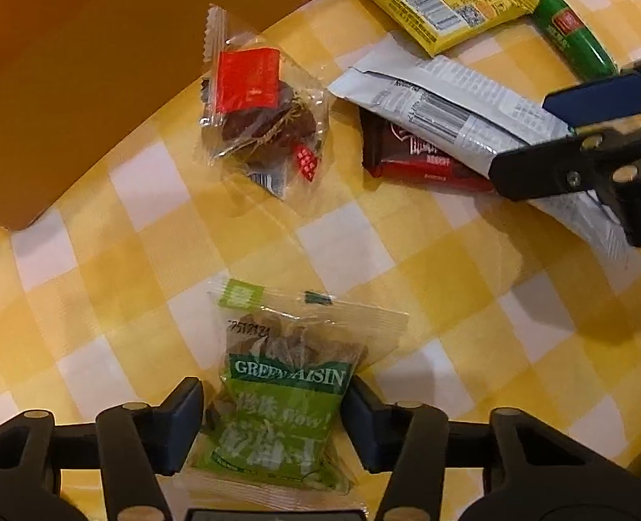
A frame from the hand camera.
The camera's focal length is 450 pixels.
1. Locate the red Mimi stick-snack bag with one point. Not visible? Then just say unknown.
unknown
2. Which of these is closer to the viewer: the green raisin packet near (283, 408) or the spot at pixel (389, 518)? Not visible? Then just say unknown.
spot at pixel (389, 518)
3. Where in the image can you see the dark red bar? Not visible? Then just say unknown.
(419, 153)
